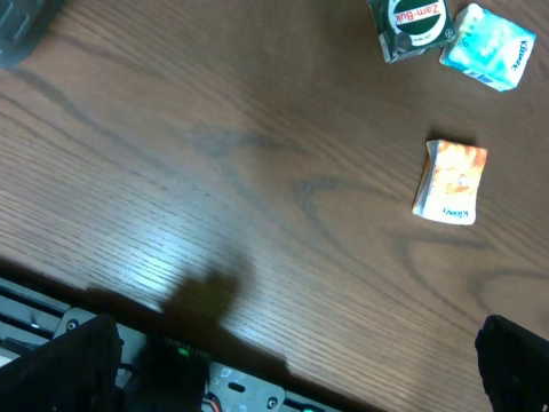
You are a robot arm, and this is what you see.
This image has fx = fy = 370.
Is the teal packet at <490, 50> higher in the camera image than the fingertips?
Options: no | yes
yes
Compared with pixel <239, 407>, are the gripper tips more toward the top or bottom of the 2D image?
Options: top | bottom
top
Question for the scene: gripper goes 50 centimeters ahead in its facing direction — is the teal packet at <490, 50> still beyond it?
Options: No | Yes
No
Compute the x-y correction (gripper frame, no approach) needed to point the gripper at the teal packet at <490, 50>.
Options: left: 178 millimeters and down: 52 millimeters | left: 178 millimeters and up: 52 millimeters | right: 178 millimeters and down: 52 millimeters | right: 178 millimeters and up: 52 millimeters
right: 178 millimeters and up: 52 millimeters
